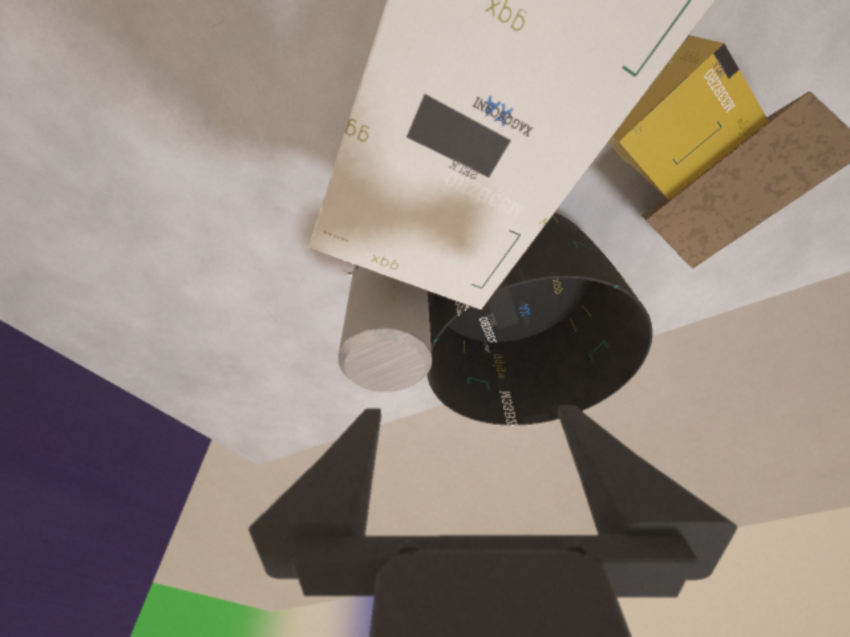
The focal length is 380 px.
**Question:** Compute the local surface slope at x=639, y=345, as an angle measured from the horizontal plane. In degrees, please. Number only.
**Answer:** 89

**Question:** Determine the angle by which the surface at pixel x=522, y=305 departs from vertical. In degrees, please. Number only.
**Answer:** 90

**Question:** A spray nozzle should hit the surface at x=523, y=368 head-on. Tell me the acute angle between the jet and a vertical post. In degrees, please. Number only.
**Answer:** 86

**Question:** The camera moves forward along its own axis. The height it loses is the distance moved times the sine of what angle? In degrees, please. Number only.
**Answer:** 48

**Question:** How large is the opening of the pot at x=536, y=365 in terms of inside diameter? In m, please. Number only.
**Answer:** 0.16

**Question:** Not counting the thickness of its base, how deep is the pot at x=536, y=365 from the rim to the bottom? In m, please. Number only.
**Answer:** 0.09

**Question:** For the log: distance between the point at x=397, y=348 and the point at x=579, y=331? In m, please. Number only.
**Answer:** 0.22

